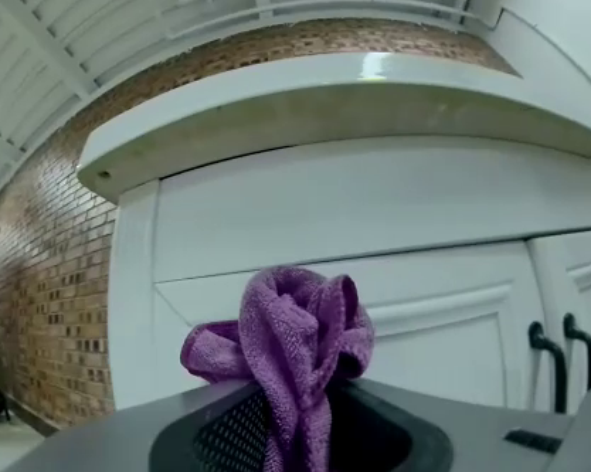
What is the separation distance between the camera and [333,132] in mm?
153

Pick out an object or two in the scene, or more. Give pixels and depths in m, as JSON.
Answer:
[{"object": "purple cloth", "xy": [296, 340], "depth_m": 0.088}]

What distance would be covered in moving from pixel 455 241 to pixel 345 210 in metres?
0.08

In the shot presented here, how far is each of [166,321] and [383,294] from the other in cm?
14.2

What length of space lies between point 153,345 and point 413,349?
6.73 inches

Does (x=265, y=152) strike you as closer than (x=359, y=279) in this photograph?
No

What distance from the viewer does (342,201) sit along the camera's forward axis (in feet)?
0.46

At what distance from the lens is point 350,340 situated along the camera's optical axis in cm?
9.3

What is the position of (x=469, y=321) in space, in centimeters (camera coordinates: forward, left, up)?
(10.7, -11.3, -5.0)

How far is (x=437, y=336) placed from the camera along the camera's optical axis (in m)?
0.11

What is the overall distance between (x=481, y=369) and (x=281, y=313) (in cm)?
13.5

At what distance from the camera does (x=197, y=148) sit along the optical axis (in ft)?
0.49

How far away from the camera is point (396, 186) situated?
140mm

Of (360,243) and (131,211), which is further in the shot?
(131,211)

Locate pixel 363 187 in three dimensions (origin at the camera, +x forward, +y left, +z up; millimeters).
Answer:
(142, -45, 33)

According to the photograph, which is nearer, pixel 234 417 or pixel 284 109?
pixel 234 417

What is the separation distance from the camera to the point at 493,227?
0.12 meters

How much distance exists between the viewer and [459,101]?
0.12 metres
